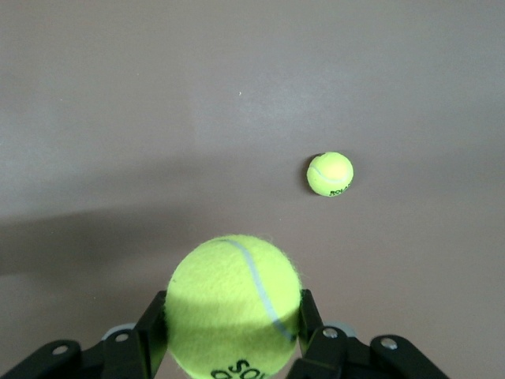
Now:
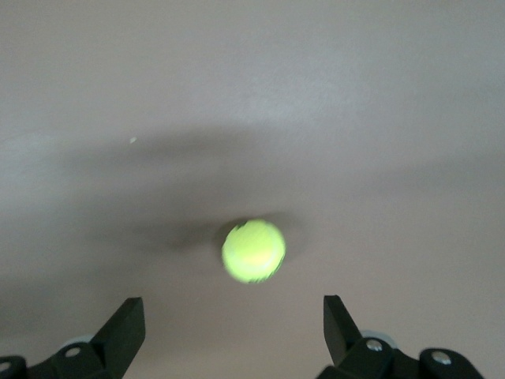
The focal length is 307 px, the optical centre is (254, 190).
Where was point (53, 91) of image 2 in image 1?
[184, 55]
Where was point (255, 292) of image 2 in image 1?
[324, 214]
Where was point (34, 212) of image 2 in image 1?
[162, 148]
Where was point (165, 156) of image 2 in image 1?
[263, 105]
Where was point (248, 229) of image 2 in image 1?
[328, 155]
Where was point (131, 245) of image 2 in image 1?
[233, 174]
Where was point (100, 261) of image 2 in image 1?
[209, 187]
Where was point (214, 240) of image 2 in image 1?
[295, 171]
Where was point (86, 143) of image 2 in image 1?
[205, 94]
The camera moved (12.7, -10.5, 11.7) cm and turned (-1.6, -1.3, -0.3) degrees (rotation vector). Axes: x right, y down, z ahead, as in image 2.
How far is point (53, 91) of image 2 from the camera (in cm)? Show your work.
In image 1: (184, 55)
Lens distortion: small
With the camera's turn undone = (184, 55) rotated by (1.6, 1.3, 0.3) degrees = (191, 45)
Shift in x = 191 - 53 = 138 px
Pixels from centre = 191 - 254 = -63 px
Depth = (focal length * move right - pixels from centre * move ahead) / shift = (307 * 12.7 - (-63) * 11.7) / 138 = (3898.9 - (-737.1)) / 138 = 4636 / 138 = 33.6 cm
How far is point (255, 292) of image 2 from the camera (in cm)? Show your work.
In image 1: (324, 214)
Lens distortion: small
With the camera's turn undone = (324, 214) rotated by (1.6, 1.3, 0.3) degrees = (331, 206)
Shift in y = 206 - 292 = -86 px
Pixels from centre = 206 - 190 = 16 px
Depth = (focal length * move down - pixels from centre * move ahead) / shift = (307 * (-10.5) - 16 * 11.7) / (-86) = (-3223.5 - 187.2) / (-86) = -3410.7 / (-86) = 39.7 cm
